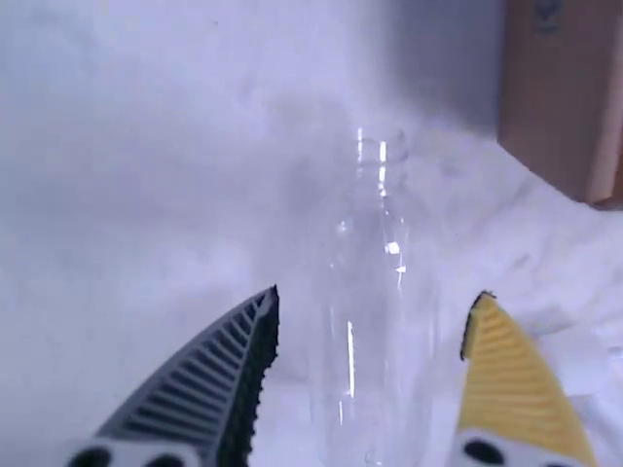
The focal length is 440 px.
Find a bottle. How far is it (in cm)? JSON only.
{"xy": [373, 333], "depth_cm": 16.3}
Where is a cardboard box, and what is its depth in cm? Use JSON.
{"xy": [561, 99], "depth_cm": 9.4}
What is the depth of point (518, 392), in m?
0.091
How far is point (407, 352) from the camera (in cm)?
16.7
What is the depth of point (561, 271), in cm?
15.4
